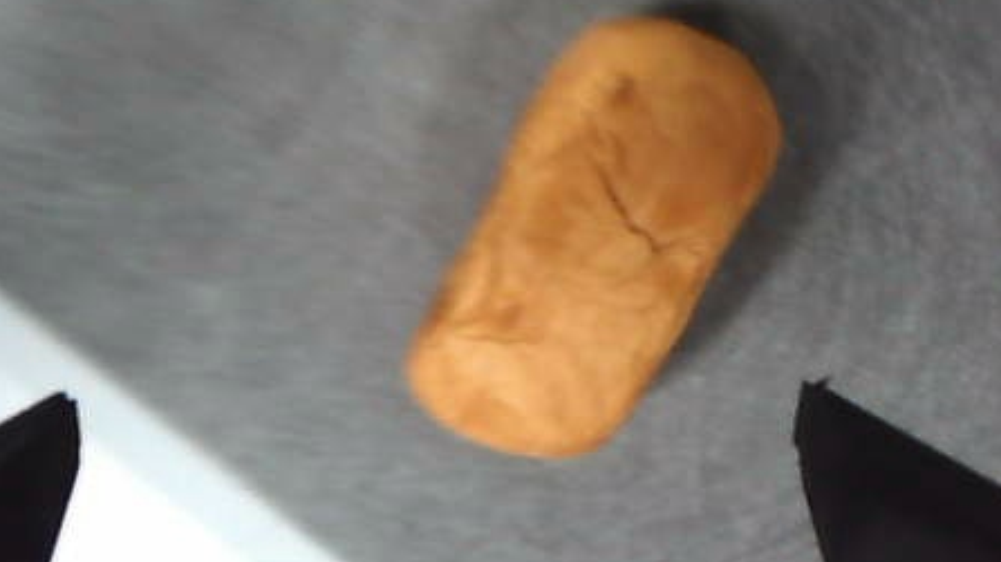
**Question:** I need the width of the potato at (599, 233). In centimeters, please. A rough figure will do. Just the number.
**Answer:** 4

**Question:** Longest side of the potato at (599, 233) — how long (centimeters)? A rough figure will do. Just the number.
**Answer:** 9

